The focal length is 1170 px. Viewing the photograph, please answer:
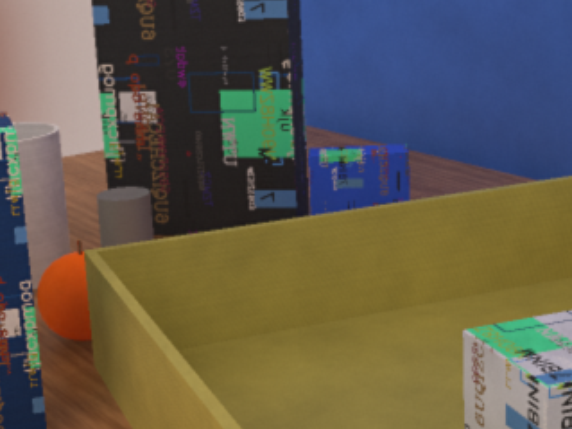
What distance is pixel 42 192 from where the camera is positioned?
865 mm

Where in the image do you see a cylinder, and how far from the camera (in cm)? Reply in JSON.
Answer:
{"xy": [124, 216], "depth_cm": 89.0}

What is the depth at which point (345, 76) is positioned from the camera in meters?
1.378

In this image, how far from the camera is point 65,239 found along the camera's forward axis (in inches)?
35.20

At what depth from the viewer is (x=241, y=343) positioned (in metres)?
0.745

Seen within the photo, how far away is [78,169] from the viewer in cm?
125.6

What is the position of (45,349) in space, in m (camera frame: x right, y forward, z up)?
(-0.156, 0.759, -0.087)

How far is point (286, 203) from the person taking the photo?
969mm

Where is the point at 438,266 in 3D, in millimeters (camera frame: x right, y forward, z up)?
(103, 796, -35)

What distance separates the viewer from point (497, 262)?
0.813 meters

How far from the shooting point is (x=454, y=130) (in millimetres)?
1235
